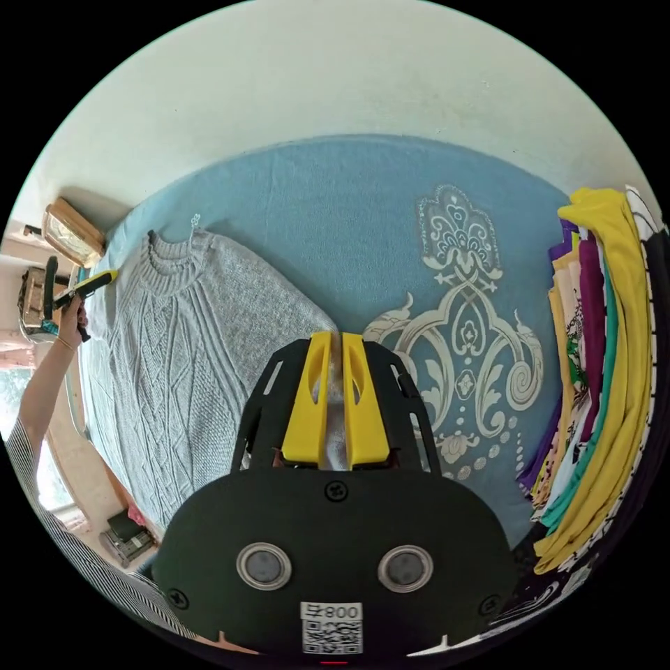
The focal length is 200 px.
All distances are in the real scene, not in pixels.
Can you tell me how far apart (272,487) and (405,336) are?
16.2cm

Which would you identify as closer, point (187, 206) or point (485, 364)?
point (485, 364)

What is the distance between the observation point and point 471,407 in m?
0.161

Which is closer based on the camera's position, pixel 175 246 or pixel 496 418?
pixel 496 418

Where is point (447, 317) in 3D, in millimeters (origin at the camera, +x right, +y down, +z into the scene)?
(109, -21, 168)

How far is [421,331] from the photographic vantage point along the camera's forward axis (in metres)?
0.172

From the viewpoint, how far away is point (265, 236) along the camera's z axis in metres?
0.198

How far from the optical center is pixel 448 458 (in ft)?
0.532

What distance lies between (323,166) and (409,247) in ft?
0.497

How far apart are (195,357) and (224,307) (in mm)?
74

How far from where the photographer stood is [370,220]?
18.0cm

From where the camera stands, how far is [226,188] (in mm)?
211

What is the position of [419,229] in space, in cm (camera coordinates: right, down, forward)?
(8.9, -11.2, 17.2)

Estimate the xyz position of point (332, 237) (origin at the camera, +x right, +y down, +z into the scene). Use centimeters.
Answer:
(-0.1, -10.4, 18.6)

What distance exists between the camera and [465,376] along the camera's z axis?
16.4 centimetres

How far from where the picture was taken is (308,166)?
0.622 ft

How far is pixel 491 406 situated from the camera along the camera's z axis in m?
0.156

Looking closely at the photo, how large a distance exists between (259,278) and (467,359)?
0.226 meters

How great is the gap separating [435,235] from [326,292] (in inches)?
5.07

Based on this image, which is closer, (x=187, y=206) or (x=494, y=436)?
(x=494, y=436)

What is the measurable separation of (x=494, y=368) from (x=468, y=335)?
46 mm
